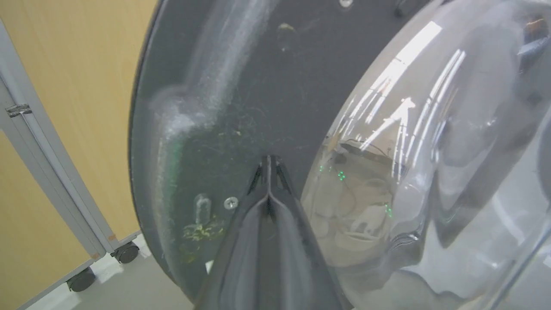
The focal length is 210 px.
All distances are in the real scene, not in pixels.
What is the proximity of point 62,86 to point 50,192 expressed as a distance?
0.200 m

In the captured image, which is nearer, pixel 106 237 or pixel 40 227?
pixel 40 227

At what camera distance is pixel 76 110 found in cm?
33.7

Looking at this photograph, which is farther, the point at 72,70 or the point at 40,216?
the point at 40,216

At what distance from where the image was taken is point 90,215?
0.433 meters

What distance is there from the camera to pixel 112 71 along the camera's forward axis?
34.7cm

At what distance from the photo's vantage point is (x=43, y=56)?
282mm

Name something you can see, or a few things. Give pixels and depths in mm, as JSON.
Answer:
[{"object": "wheeled partition", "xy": [64, 129], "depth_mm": 338}]

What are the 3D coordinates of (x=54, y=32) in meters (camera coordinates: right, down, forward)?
(-0.313, -0.171, 0.280)

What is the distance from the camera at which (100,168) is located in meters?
0.406

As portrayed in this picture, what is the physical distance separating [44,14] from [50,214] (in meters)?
0.346

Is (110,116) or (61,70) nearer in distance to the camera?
(61,70)

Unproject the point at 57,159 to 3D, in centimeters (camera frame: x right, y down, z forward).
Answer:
(-37.4, 1.4, 34.9)

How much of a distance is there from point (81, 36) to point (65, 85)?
0.258ft

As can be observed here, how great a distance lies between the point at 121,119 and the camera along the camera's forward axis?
391 millimetres

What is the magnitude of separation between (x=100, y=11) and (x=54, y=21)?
0.061m

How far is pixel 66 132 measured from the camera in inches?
13.44

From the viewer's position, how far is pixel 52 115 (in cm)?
31.9
